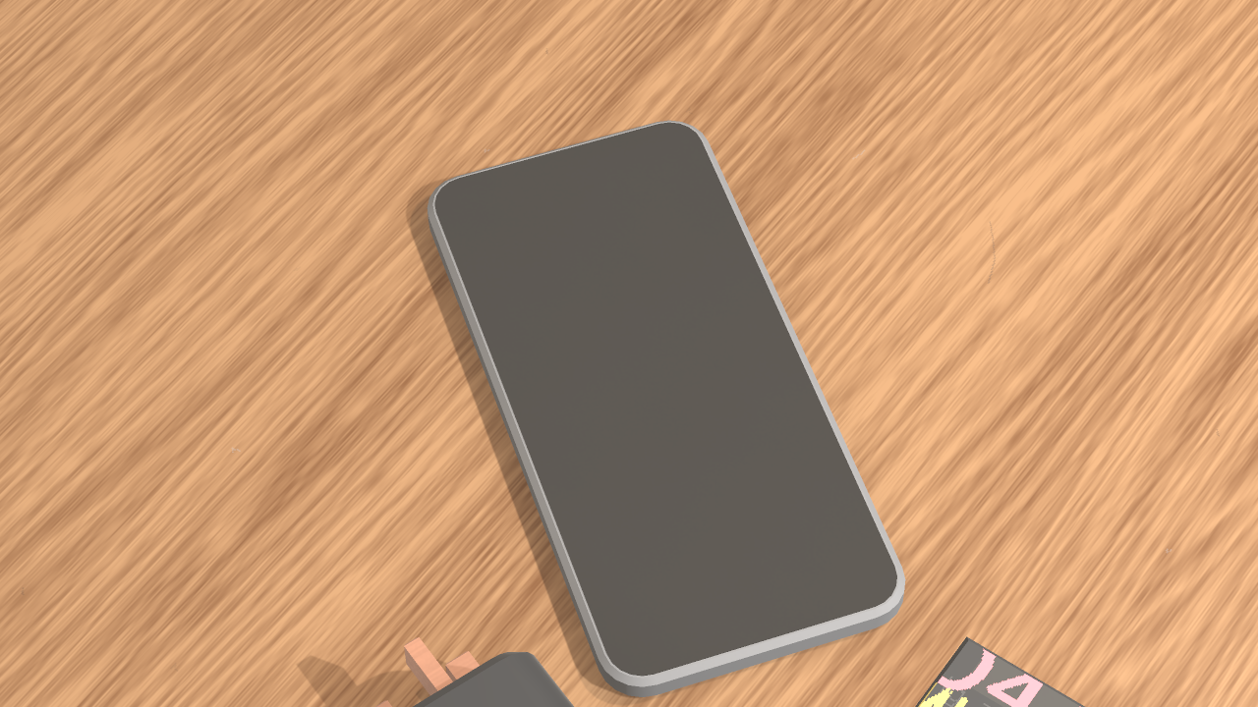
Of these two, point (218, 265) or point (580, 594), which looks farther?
point (218, 265)

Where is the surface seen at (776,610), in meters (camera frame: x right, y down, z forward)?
(0.034, 0.059, 0.724)

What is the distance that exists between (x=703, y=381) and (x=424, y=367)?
2.75 inches

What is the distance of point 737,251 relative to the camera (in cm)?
78.3

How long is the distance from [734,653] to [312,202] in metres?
0.172

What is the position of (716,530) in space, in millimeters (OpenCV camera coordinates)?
(21, 42, 737)

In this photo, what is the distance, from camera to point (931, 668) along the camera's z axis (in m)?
0.725

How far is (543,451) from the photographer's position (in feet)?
2.458

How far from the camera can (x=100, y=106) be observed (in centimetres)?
82.0

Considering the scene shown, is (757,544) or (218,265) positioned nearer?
(757,544)

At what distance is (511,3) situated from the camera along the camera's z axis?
2.755 ft

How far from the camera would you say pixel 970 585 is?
737mm

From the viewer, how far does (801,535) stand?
736mm

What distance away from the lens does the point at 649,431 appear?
752 millimetres

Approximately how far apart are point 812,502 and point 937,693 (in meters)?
0.249

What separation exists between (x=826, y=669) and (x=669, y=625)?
38mm
